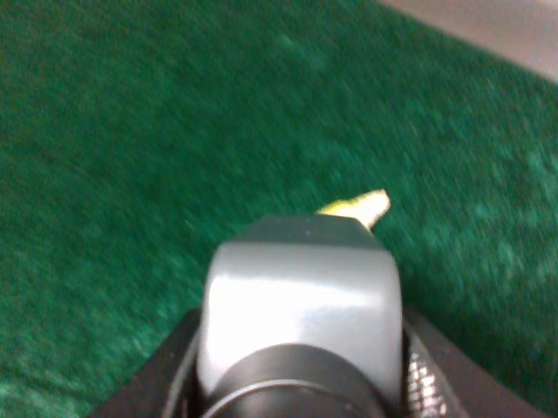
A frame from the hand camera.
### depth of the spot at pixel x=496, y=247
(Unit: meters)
0.338 m

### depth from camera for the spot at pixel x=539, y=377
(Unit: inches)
13.7 in

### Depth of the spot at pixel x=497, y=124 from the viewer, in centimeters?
33.2 cm

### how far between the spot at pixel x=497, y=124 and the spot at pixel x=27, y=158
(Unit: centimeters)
28.0 cm

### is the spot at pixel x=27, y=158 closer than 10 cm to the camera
No

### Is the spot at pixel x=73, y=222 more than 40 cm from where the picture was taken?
No

